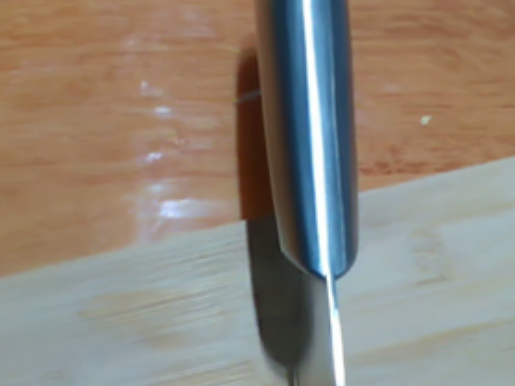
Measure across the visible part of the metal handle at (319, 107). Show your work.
Physical span ≈ 1.9 cm
Endpoints: (265, 111), (352, 106)
Span in pixels = sqrt((352 - 265)^2 + (111 - 106)^2) = 87 px
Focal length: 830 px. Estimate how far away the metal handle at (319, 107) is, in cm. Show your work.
Distance from the camera = focal length * physical span / span in pixels = 830 * 1.9 / 87 = 18.1 cm
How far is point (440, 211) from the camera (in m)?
0.286
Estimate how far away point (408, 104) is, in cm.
31.2
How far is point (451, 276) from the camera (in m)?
0.282
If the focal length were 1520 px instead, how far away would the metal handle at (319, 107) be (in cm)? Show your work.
Distance from the camera = focal length * physical span / span in pixels = 1520 * 1.9 / 87 = 33.2 cm
